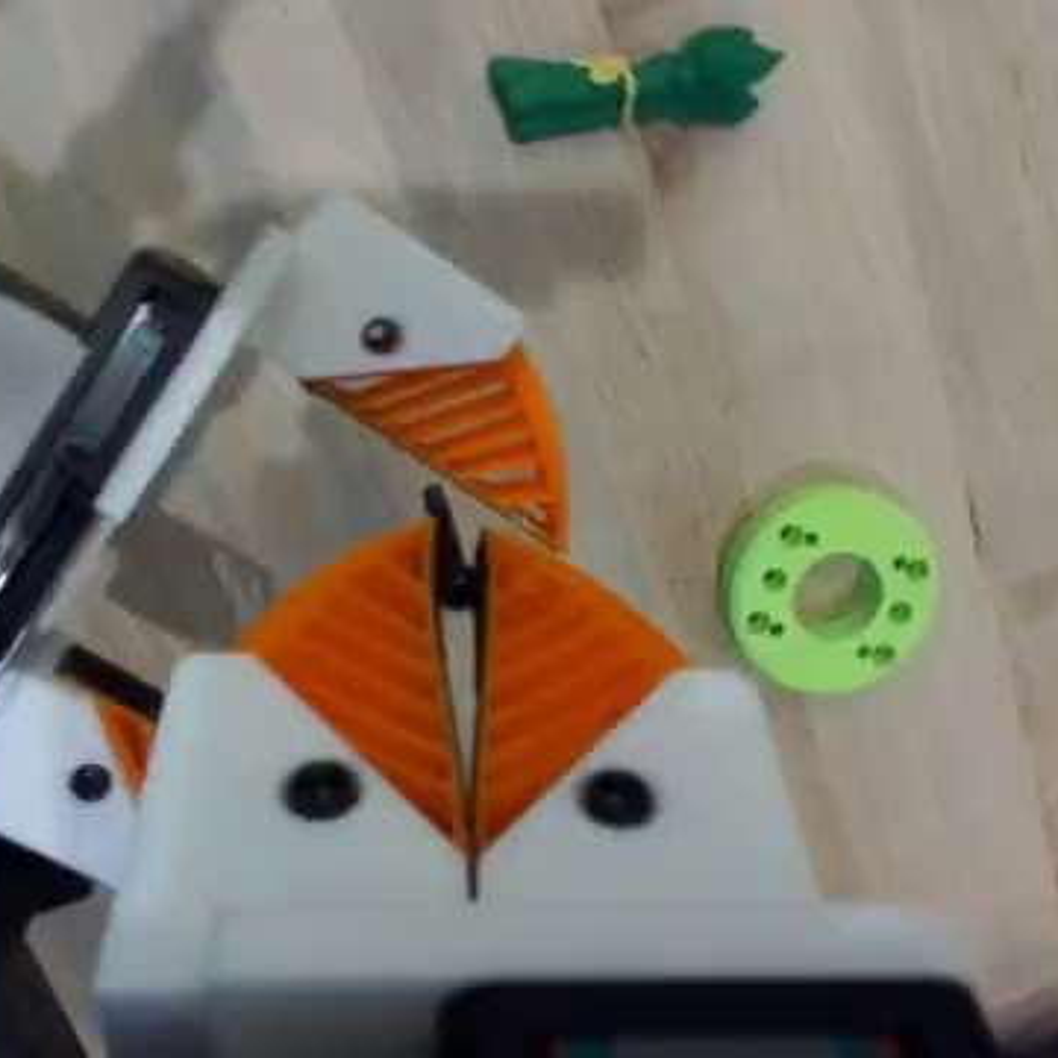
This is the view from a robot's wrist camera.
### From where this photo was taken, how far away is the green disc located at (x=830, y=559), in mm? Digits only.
456

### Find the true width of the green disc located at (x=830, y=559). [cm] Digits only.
9.0

